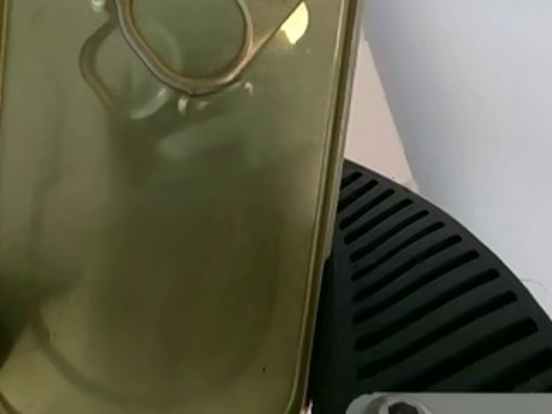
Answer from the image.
Operator: Along the viewing direction, how far away is the spot at 169,93?
Robot: Its depth is about 9.5 centimetres.
Operator: What distance separates the spot at 126,296 from the camera?
Robot: 9.9 centimetres.
Operator: If I'm looking through this camera, how far away is the spot at 122,399?
Robot: 10.1 centimetres from the camera.
Operator: what depth is the spot at 174,346 at
Robot: That's 10.0 centimetres.
Operator: Measure how far the spot at 174,346 and the spot at 215,296 are from each other.
Robot: That's roughly 1.0 centimetres.
Operator: Checking: how far is the spot at 26,322 from the spot at 126,296?
Robot: It's about 1.6 centimetres.
Operator: Is the spot at 215,296 nearer than 20 centimetres to the camera or not?
Robot: yes
Operator: Tell me how far it is between the spot at 122,399 and the spot at 327,157.
Robot: Approximately 4.7 centimetres.
